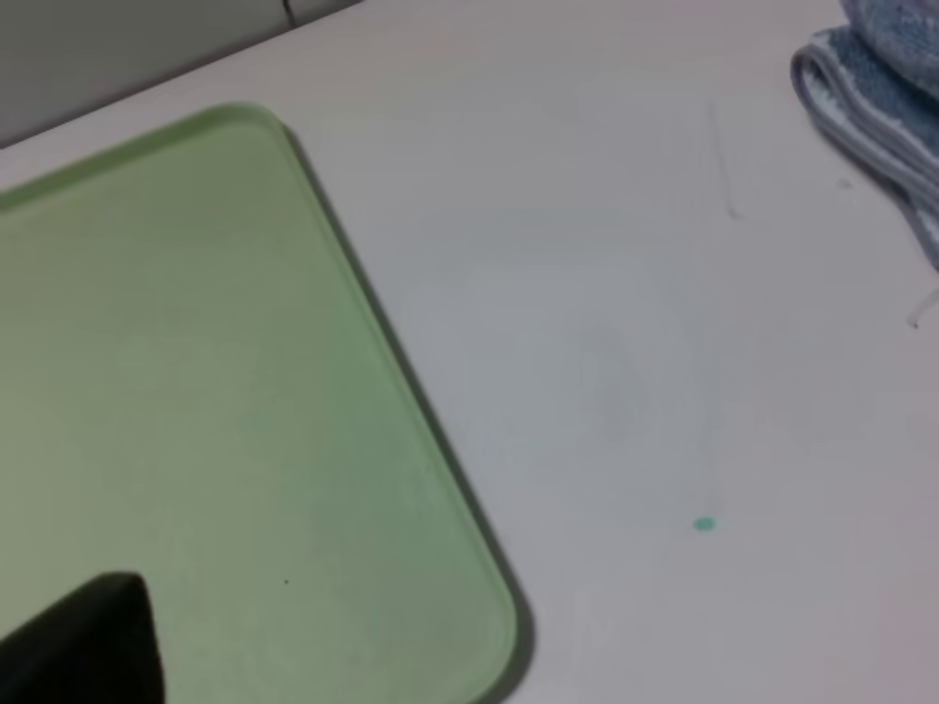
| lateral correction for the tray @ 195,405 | left |
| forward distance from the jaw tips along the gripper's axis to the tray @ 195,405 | 34 centimeters |
